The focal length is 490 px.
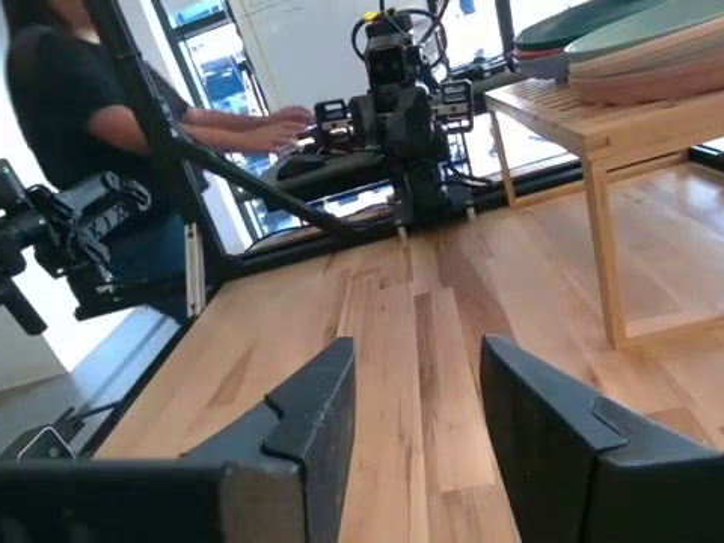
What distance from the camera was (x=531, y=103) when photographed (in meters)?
0.47

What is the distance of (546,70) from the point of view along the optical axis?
0.51 meters

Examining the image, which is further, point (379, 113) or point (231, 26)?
point (231, 26)

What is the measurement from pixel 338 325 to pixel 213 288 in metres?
0.32

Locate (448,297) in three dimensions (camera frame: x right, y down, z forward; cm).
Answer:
(9.5, 2.9, 53.1)

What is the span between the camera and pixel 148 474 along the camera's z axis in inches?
1.36

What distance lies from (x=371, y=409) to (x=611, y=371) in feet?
0.61

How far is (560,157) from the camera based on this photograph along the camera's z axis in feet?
2.44

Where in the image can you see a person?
(65,91)

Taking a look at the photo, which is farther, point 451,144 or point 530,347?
point 451,144

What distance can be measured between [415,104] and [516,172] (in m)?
0.28

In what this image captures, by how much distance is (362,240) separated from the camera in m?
0.78

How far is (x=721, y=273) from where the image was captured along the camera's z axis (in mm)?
413

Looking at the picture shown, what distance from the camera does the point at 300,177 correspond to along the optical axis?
3.694 feet

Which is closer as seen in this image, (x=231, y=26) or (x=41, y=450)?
(x=41, y=450)

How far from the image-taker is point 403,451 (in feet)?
1.13

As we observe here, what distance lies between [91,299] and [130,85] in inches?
14.64

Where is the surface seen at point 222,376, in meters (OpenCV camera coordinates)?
(-0.149, 0.112, 0.526)
